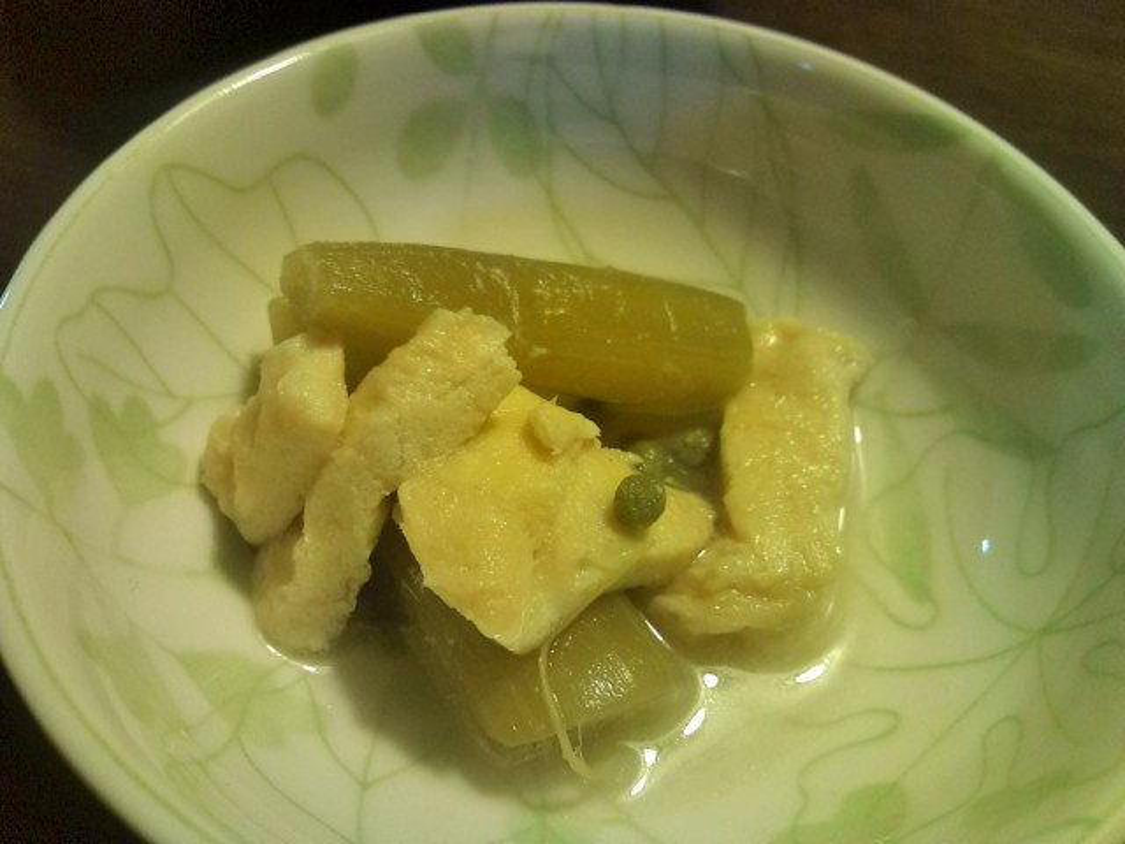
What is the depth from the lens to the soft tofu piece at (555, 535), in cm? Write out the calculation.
Opposite edges: (447, 606), (628, 454)
True size across the view ≈ 3.5 cm
Apparent size = √((628 − 447)² + (606 − 454)²) = 236 px
Focal length ≈ 1040 px
Depth = focal length × true size ÷ apparent size = 1040 × 3.5 ÷ 236 = 15.4 cm
